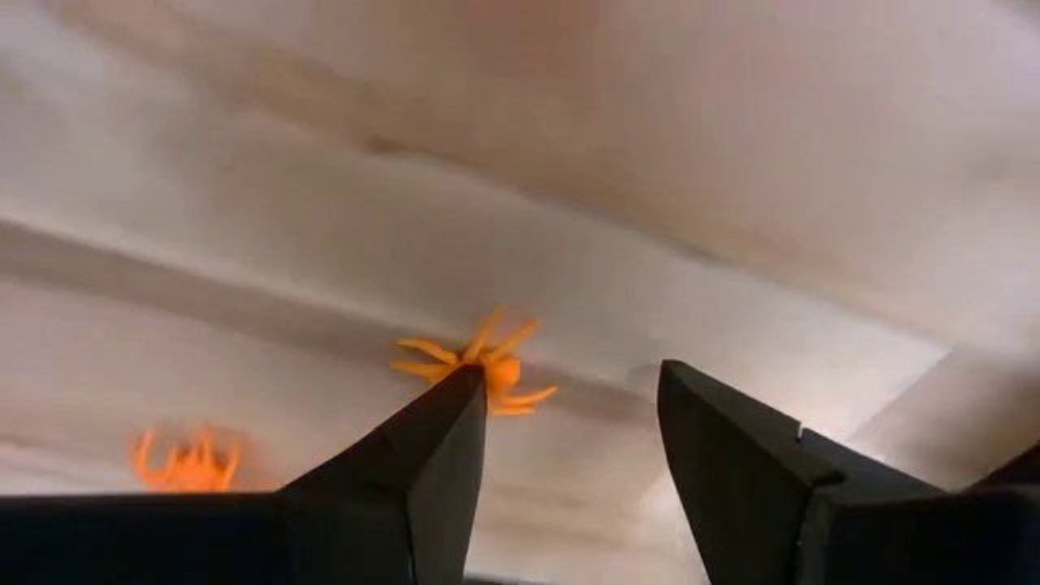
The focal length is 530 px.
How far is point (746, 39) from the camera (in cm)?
7.4
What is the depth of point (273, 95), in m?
0.076
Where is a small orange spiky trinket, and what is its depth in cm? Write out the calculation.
Location: (200, 468)
Edges: (135, 460), (239, 460)
Span in the image = 239 - 135 = 104 px
True span ≈ 2.4 cm
Distance = focal length * true span / span in the image = 530 * 2.4 / 104 = 12.2 cm
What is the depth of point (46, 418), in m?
0.114
